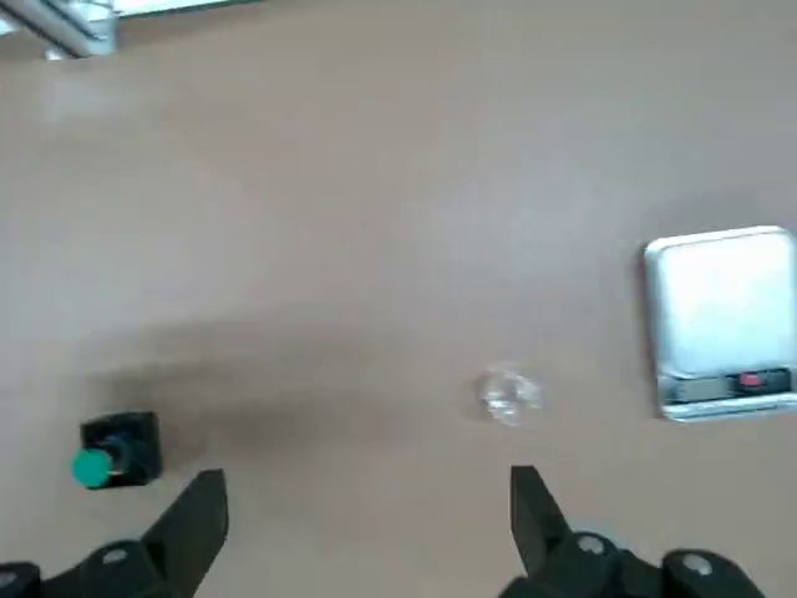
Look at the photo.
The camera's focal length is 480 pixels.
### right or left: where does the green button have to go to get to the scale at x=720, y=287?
right

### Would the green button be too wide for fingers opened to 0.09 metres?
no

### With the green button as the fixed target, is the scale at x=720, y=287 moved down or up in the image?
down

